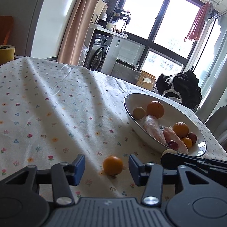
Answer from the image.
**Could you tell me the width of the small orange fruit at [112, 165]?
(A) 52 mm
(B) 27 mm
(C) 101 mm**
(B) 27 mm

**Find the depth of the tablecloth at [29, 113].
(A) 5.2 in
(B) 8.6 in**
(B) 8.6 in

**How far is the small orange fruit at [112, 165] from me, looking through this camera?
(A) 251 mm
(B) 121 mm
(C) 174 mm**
(C) 174 mm

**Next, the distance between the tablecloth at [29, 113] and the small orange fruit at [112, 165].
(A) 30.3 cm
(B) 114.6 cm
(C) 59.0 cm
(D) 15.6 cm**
(D) 15.6 cm

